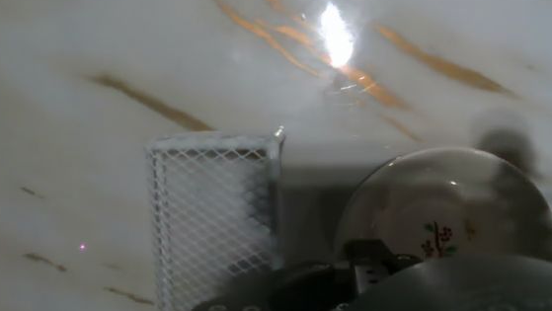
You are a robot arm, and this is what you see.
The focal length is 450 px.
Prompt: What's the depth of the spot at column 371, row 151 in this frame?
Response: The spot at column 371, row 151 sits about 21.9 centimetres away.

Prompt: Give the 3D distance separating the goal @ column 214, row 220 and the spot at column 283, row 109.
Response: Close to 6.6 centimetres.

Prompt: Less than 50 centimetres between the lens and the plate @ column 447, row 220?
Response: yep

